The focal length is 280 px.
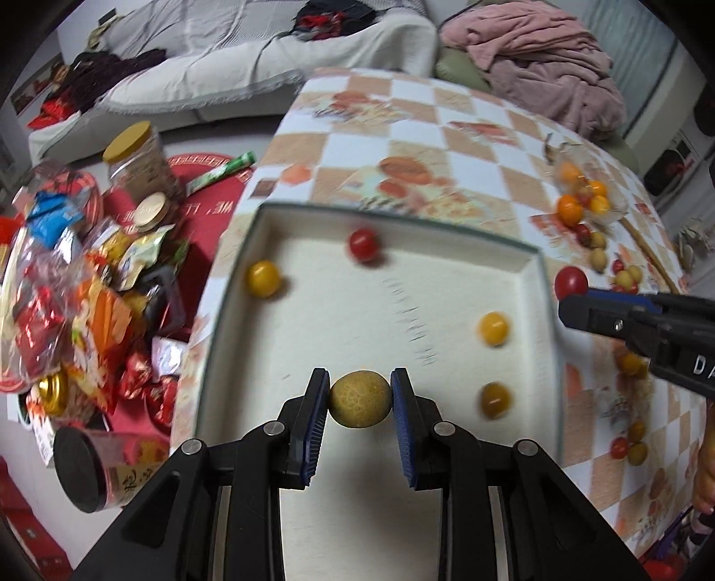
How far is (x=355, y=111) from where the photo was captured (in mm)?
285

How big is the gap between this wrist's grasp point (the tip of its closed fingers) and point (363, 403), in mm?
27

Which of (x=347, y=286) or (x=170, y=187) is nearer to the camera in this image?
(x=347, y=286)

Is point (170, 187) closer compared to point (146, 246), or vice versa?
point (146, 246)

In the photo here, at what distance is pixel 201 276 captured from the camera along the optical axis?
0.36m

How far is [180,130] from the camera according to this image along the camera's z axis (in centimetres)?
107.4

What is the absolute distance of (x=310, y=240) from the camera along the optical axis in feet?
0.65

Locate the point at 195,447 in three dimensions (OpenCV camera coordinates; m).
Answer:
(-0.049, 0.043, 0.064)

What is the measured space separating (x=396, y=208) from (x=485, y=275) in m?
0.09

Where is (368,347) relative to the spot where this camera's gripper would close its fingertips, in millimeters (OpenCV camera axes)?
(6, -9, 38)

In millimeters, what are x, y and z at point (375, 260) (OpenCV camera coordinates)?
(11, -31, 194)

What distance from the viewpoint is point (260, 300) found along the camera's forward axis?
0.17m

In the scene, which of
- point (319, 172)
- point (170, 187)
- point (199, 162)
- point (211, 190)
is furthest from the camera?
point (199, 162)

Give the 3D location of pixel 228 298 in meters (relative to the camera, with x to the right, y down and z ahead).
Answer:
(-0.075, -0.004, 0.144)

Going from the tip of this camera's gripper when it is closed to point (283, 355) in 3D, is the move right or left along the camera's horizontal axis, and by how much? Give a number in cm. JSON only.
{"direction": "left", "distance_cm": 4.6}

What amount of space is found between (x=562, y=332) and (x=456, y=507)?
208mm

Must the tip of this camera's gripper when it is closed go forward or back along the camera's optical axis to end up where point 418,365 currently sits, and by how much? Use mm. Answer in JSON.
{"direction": "forward", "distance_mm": 35}

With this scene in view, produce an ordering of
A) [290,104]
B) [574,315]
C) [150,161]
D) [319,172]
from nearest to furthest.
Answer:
[574,315], [319,172], [150,161], [290,104]

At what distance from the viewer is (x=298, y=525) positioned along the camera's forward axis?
0.12 metres

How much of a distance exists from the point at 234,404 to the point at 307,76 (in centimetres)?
108.8

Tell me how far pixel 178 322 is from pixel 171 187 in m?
0.30

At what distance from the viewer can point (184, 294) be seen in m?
0.32

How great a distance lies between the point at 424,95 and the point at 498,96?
22.02 inches

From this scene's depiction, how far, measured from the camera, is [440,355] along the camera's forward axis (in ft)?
0.56

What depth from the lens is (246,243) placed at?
0.523ft

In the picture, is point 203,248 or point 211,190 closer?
point 203,248

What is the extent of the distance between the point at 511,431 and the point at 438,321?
0.09 metres
